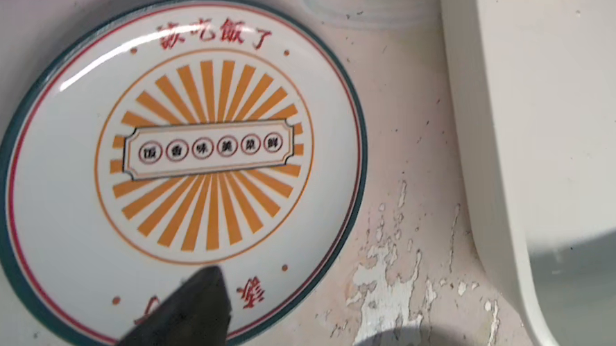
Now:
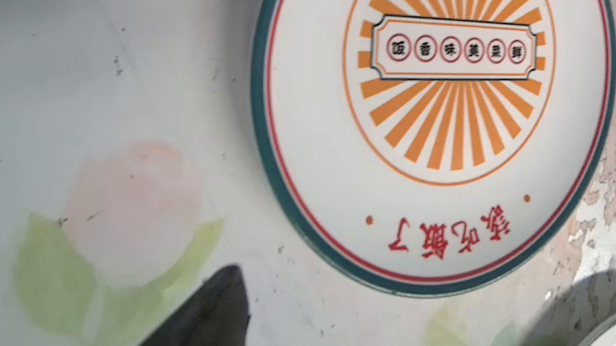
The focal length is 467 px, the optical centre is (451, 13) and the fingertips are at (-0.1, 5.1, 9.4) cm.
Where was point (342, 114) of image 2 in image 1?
[93, 213]
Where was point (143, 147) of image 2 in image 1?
out of view
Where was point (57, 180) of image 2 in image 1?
out of view
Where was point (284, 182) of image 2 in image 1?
[25, 278]
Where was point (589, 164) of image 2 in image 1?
[342, 231]
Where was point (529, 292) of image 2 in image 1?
out of view
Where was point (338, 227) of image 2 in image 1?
[82, 311]
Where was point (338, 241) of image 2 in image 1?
[81, 323]
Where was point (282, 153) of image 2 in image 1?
[24, 255]
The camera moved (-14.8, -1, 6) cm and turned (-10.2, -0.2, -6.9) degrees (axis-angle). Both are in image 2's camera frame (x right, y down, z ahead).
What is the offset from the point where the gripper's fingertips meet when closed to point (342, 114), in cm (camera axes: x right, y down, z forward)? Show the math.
Match in image 1: (93, 213)
Lens distortion: small
With the camera's turn undone = (93, 213) rotated by (10.2, 0.2, 6.9) degrees = (98, 79)
Shift in x = 98 - 342 = -244 px
Pixels from centre = 98 - 451 = -353 px
Depth = (focal length * move right - pixels from centre * move ahead) / shift = (467 * (-14.8) - (-353) * 6) / (-244) = (-6911.6 - (-2118)) / (-244) = -4793.6 / (-244) = 19.6 cm
Right of the camera: about -4.6 cm
Down from the camera: about 3.9 cm
From the fingertips = (right, down, depth) - fingertips = (-4.6, 3.9, 19.6) - (-0.1, 5.1, 9.4) = (-4.5, -1.2, 10.2) cm
Between the fingers? no
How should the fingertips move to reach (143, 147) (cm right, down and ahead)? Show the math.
Match in image 1: out of view, so can't triangulate
Depth: about 16.5 cm
Right of the camera: about -10.9 cm
Down from the camera: about 4.3 cm
From the fingertips = (right, down, depth) - fingertips = (-10.9, 4.3, 16.5) - (-0.1, 5.1, 9.4) = (-10.8, -0.8, 7.1) cm
Between the fingers? no
